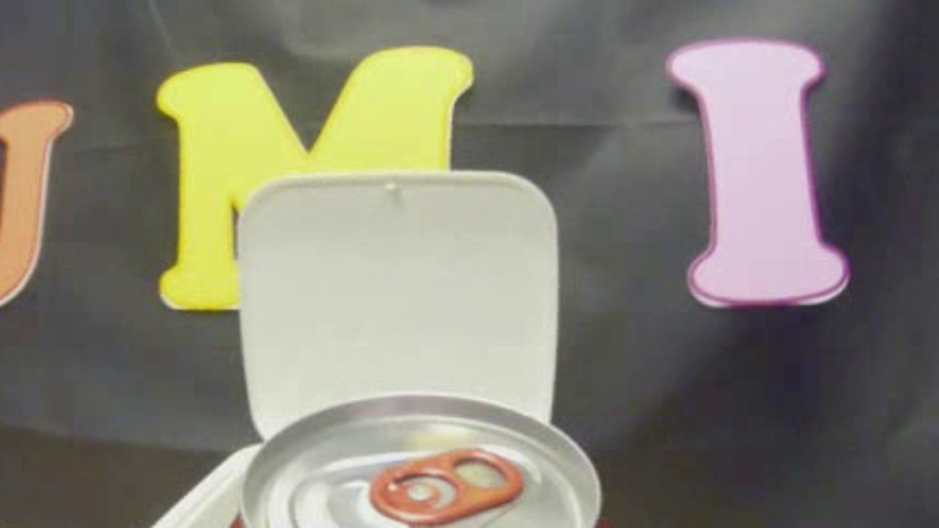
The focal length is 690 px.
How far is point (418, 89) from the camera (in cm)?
68.7
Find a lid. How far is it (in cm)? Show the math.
Pixel: (394, 258)
Opposite edges: (242, 306), (557, 295)
Size in the image = sqrt((557 - 242)**2 + (306 - 295)**2) = 315 px
Actual size ~ 19.1 cm
Distance from the camera = focal length * actual size / size in the image = 690 * 19.1 / 315 = 41.8 cm
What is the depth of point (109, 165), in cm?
73.0
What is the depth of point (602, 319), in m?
0.668
